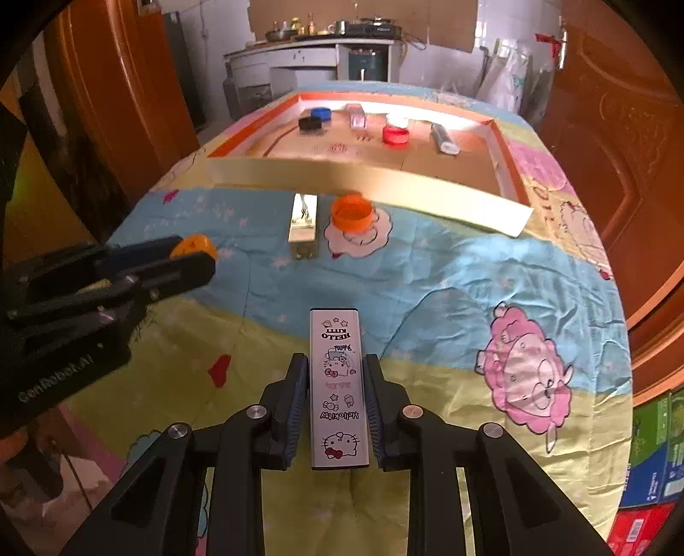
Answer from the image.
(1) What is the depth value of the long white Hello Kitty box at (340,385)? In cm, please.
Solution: about 11.3 centimeters
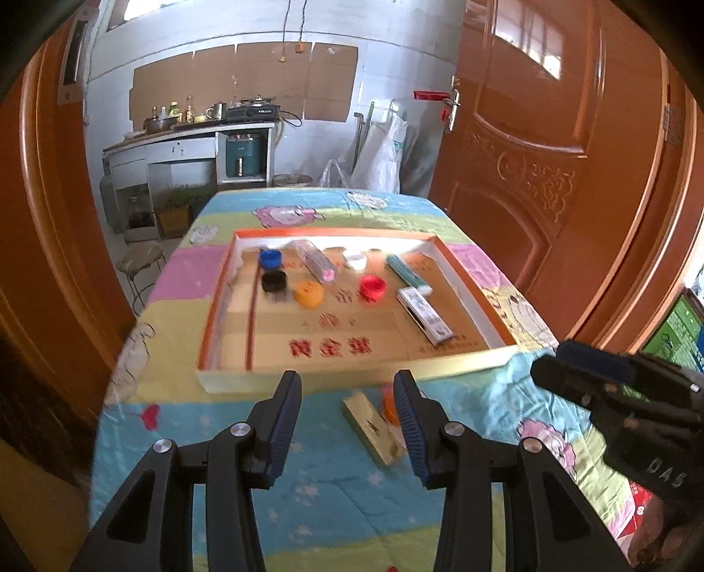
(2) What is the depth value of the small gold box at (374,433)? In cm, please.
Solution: about 17.9 centimeters
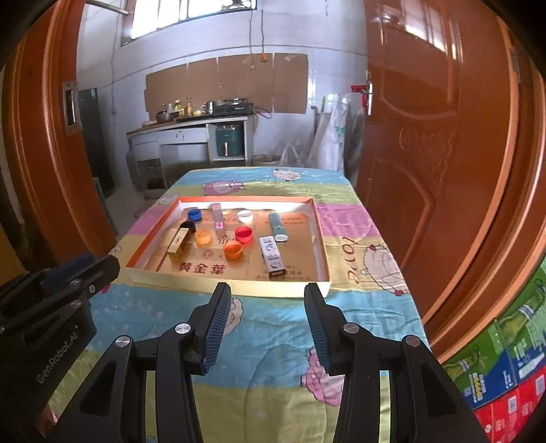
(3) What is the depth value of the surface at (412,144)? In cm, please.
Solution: about 54.8 centimeters
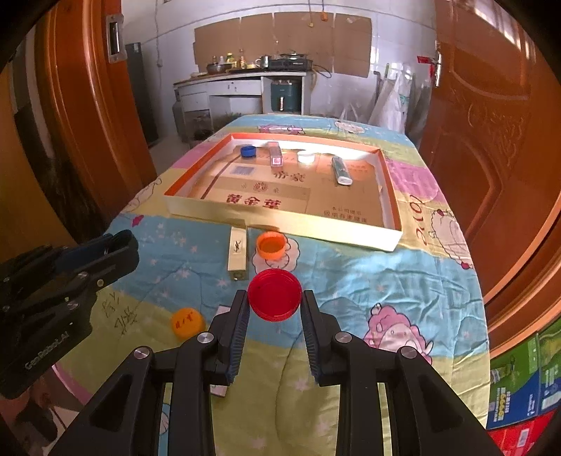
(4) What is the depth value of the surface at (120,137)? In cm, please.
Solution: about 25.4 centimeters
